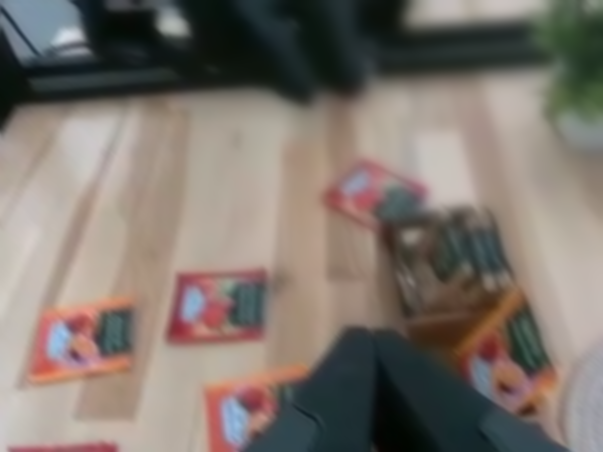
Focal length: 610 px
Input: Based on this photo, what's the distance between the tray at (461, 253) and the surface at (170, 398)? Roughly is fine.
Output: Estimated: 0.22m.
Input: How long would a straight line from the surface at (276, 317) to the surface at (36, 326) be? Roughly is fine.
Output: Estimated: 0.19m.
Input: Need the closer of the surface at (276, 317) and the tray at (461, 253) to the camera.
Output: The closer one is the tray at (461, 253).
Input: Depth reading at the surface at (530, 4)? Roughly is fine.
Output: Around 0.74m.
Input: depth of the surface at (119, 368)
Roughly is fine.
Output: About 0.45m from the camera.
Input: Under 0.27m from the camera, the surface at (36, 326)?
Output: no
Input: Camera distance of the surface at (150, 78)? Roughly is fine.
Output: It's roughly 0.70m from the lens.
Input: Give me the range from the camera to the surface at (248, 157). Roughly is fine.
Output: 0.61m from the camera.
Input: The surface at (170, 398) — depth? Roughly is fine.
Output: I'd say 0.43m.
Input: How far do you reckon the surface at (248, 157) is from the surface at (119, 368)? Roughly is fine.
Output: Around 0.25m.
